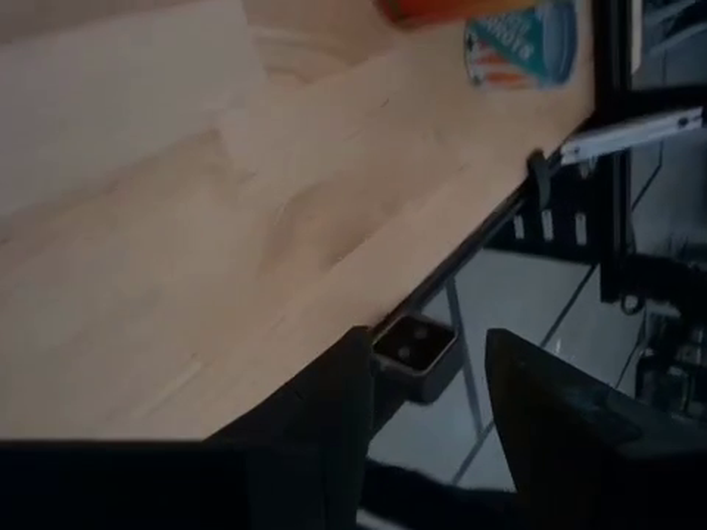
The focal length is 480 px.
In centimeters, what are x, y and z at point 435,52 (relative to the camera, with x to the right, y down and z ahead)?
(5.4, -13.9, 30.9)

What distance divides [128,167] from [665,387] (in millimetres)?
5270

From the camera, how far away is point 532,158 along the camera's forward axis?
0.430 meters

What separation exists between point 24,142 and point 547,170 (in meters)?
0.411

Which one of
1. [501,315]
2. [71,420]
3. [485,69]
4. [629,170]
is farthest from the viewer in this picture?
[501,315]

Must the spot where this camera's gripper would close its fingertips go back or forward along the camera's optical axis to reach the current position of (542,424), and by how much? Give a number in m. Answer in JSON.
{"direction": "back", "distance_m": 0.034}

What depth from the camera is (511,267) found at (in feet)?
7.758

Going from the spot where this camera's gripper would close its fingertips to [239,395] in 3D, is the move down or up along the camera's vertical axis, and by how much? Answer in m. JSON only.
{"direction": "down", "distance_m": 0.044}

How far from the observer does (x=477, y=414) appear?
2.330 metres

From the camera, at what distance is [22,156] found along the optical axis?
16.3 centimetres

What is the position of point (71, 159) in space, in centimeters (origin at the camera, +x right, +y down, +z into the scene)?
(-9.7, -3.7, 17.3)

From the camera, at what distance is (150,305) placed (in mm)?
201

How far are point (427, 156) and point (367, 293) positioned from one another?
10.2 cm

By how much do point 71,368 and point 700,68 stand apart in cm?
472.1

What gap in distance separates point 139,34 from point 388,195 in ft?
0.518

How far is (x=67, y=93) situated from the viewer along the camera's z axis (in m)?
0.169

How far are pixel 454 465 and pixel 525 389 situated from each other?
2.388 m

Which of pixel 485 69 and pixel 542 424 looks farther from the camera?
pixel 485 69

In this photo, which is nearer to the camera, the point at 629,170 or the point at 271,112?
the point at 271,112

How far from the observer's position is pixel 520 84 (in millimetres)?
327

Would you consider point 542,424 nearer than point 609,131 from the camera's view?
Yes

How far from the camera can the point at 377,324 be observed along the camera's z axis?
1.006ft

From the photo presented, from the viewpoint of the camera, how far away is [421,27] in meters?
0.272

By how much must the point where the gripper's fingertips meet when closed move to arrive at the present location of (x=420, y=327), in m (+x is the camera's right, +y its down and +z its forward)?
(0.022, 0.018, 0.182)

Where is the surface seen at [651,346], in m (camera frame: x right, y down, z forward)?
(2.973, 0.815, 4.490)

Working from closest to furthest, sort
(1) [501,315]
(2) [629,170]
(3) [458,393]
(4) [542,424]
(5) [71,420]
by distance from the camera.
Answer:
(4) [542,424] < (5) [71,420] < (2) [629,170] < (3) [458,393] < (1) [501,315]

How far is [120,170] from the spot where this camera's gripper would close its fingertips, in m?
0.142
